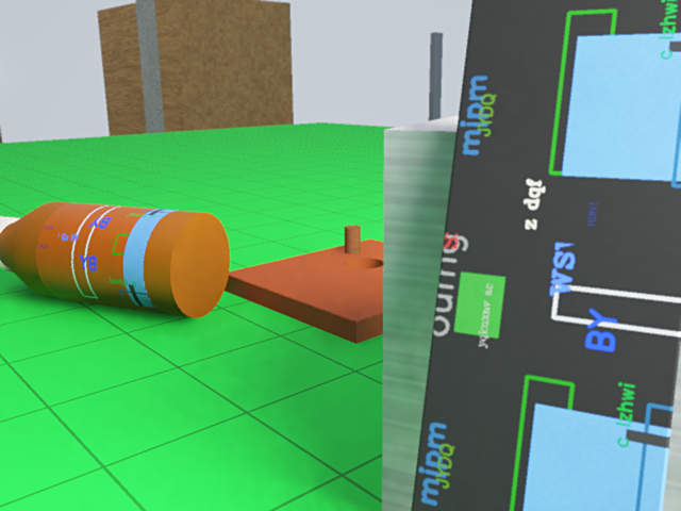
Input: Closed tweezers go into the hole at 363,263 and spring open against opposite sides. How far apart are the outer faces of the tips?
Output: 1 inch
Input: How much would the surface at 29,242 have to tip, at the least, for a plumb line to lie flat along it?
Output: 24 degrees
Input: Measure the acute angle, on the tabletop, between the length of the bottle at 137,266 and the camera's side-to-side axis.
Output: 22 degrees
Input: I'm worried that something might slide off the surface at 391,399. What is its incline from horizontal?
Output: 90 degrees
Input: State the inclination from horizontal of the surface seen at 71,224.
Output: 40 degrees
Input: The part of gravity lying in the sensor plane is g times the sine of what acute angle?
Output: 75 degrees
